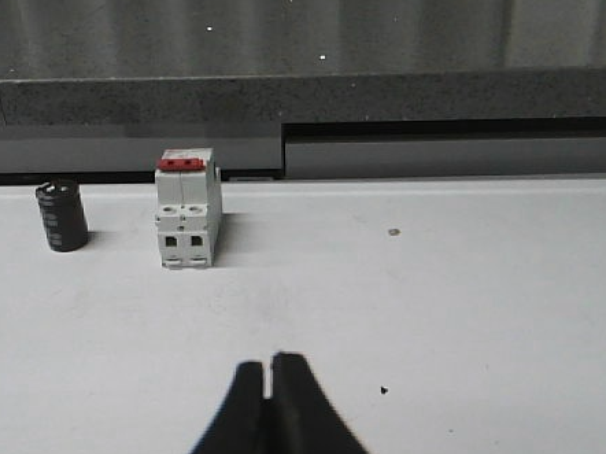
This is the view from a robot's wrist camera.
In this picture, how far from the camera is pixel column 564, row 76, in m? 0.518 meters
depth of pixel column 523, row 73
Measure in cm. 51.8 centimeters
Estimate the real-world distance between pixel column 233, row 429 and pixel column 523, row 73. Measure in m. 0.485 meters
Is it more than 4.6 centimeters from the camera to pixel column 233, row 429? Yes
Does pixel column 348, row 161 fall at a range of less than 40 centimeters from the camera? No
